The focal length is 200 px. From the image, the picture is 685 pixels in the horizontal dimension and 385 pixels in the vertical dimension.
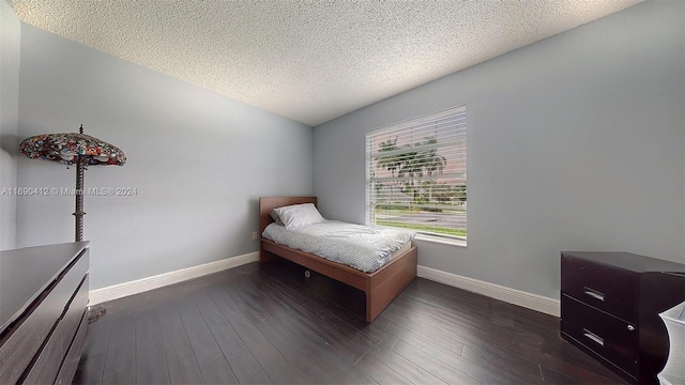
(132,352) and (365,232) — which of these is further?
(365,232)

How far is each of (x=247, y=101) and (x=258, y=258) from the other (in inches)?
91.4

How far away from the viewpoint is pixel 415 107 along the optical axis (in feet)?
8.32

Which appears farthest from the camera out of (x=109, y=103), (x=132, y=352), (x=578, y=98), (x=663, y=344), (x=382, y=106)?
(x=382, y=106)

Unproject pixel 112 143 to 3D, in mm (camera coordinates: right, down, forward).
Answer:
(-2247, -477, 1956)

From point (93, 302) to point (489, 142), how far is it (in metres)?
4.09

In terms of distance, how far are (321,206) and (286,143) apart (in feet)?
4.20

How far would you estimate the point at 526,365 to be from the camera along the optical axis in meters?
1.22

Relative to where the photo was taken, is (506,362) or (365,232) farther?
(365,232)

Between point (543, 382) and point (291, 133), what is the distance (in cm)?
378

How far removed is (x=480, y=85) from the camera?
209cm

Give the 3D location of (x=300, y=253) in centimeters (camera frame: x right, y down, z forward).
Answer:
(-48, 70, 227)

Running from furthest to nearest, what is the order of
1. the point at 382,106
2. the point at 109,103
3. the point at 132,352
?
the point at 382,106 > the point at 109,103 > the point at 132,352

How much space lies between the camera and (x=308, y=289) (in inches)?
85.9

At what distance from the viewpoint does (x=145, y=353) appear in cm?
130

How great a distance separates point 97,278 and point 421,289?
3.17m

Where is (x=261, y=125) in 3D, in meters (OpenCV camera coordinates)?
(-1.26, -1.04, 3.11)

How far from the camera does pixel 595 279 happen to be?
128cm

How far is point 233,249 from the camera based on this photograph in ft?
9.23

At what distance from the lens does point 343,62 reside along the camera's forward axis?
2.05m

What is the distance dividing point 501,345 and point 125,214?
11.3 feet

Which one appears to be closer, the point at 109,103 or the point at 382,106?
the point at 109,103

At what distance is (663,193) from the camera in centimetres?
137
